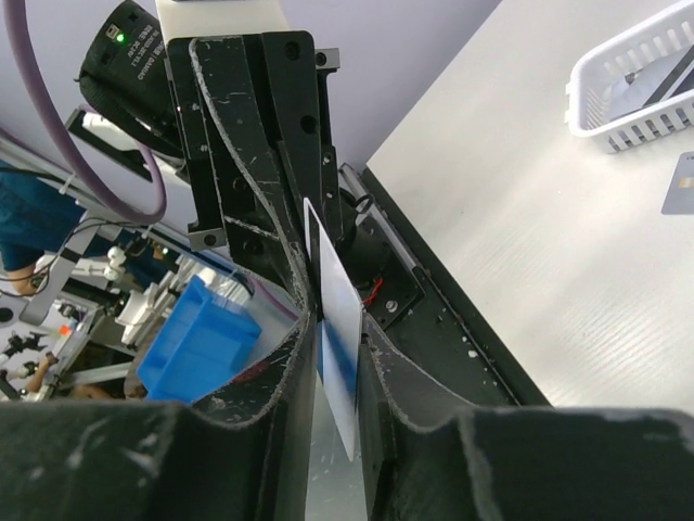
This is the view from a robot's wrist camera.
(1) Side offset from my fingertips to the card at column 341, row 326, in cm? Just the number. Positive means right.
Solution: +0.2
